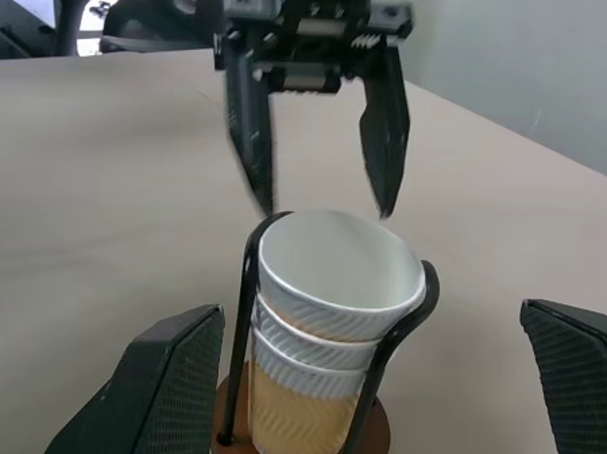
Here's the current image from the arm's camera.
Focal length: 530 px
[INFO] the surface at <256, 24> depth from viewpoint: 8.2 in
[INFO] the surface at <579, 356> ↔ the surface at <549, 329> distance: 0.4 in
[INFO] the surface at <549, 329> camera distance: 3.6 in
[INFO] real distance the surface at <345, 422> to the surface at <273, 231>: 4.0 in
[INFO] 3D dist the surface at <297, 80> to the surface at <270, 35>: 0.9 in
